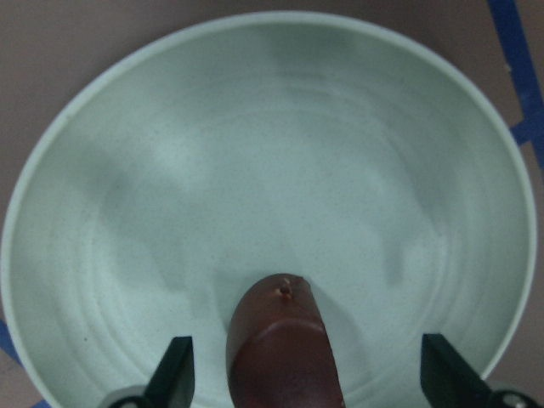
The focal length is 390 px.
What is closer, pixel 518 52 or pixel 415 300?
pixel 518 52

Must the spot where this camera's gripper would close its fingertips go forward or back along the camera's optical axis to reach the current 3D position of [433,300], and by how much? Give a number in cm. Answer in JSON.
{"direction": "forward", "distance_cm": 1.9}

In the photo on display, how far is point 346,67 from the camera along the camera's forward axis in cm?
13.5

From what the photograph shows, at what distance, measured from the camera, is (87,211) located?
0.14 meters

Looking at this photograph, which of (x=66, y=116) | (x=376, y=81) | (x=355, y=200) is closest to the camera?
(x=66, y=116)

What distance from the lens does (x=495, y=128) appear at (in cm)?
13.6

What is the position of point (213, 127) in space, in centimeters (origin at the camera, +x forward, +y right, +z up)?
(14.4, -2.3, 2.8)

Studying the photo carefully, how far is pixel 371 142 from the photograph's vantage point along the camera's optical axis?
15.3 centimetres

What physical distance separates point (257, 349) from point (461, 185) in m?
0.10

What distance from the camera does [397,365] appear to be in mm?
189

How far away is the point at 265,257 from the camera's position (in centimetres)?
16.5

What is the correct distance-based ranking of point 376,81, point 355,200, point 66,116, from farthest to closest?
point 355,200 → point 376,81 → point 66,116

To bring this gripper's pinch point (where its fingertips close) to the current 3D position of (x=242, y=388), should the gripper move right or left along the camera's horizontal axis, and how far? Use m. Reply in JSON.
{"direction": "left", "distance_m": 0.024}

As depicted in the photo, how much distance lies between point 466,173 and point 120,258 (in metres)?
0.14

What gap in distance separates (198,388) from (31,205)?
0.11 meters

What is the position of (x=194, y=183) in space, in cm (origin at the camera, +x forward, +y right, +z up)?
(15.1, -3.1, 0.8)

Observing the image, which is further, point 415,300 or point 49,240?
point 415,300

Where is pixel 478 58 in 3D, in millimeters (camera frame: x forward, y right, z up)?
(152, 79, 56)

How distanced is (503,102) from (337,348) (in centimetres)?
12.9

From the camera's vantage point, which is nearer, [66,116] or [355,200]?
[66,116]

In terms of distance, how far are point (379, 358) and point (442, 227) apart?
0.07 meters

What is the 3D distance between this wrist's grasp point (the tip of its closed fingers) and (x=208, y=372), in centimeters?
5.1

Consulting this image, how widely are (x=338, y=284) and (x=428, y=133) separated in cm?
7.3

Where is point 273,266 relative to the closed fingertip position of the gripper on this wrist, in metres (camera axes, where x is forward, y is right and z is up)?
(0.006, -0.013, 0.032)

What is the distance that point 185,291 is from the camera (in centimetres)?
16.5

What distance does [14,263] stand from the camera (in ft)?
0.43

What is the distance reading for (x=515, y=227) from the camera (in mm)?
153
